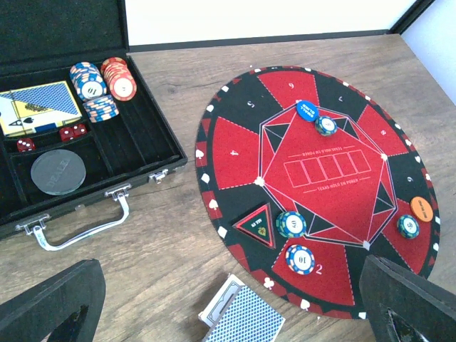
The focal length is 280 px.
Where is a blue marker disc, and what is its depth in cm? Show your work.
Location: (306, 108)
Opposite edges: (298, 103), (316, 118)
Apparent size = √((316 - 298)² + (118 - 103)²) = 23 px
Real size ≈ 4.6 cm
Depth = focal length × real size / apparent size = 280 × 4.6 / 23 = 56.0 cm
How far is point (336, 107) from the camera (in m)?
0.583
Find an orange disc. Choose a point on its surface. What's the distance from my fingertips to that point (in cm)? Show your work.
Where the fingertips would meet: pixel (232, 275), depth ≈ 9.5 cm
Orange disc: pixel (422, 208), depth ≈ 52.8 cm
Forward = object depth - fingertip depth = 52.8 - 9.5 = 43.3 cm
Right of the fingertips ≈ 36.5 cm
Down from the fingertips ≈ 3.2 cm
Total distance = √(forward² + right² + down²) = √(43.3² + 36.5² + 3.2²) = 56.7 cm
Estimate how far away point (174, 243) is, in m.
0.370
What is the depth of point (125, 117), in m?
0.415
